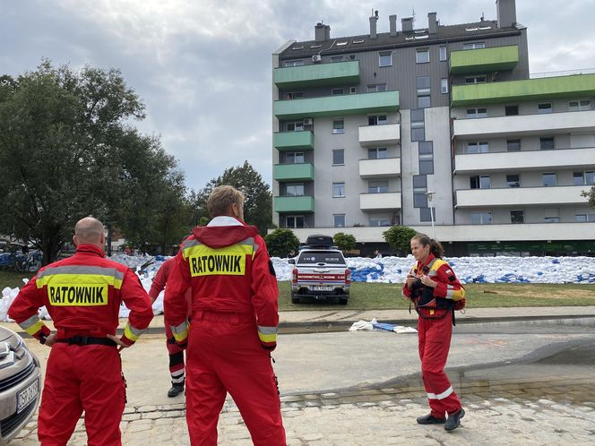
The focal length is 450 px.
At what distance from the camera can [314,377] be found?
6.11 m

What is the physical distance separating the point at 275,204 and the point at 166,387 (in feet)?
111

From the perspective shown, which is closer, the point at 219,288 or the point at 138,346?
the point at 219,288

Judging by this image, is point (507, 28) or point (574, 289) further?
point (507, 28)

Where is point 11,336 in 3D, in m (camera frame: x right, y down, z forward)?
(-2.50, 0.99, 3.96)

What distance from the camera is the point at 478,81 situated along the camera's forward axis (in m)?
38.6

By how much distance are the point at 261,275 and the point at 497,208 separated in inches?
1487

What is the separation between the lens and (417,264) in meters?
4.84

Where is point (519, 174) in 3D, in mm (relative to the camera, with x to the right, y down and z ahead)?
(18146, -3996, 37125)

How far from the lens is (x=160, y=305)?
12.3m

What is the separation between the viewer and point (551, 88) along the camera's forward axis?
117 ft

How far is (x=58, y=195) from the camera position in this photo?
22.0m

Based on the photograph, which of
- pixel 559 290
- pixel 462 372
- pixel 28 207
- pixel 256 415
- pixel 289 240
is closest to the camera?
pixel 256 415

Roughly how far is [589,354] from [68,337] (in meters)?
8.20

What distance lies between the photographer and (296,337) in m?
9.71

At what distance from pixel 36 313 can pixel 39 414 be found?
72cm

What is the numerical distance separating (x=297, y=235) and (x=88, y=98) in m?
18.4

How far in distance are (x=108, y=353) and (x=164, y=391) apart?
2.82 metres

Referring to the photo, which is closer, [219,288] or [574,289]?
[219,288]

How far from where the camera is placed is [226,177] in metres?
62.1

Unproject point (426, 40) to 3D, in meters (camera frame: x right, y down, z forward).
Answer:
(11.33, -15.96, 39.72)

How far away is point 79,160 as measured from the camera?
78.7ft

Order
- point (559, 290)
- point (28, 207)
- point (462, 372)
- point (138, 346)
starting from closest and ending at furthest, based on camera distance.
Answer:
point (462, 372) → point (138, 346) → point (559, 290) → point (28, 207)
